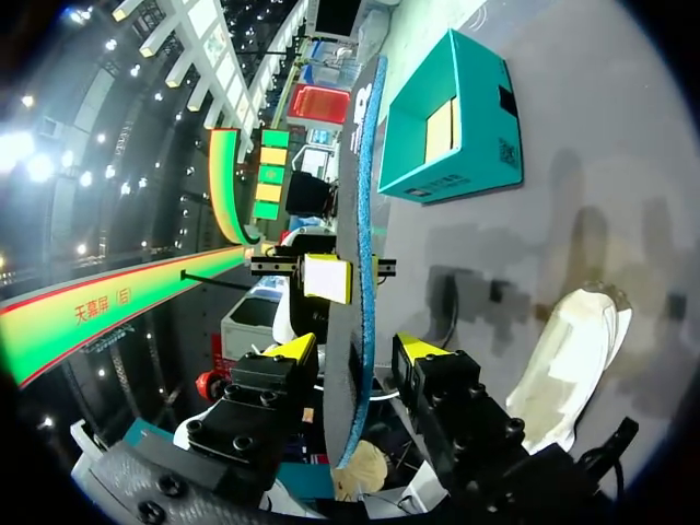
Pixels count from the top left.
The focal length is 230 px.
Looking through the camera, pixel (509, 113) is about 0.28 meters away.
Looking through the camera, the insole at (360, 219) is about 0.09 meters away.
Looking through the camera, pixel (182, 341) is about 6.00 meters away.
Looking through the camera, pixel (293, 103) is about 6.30 meters away.
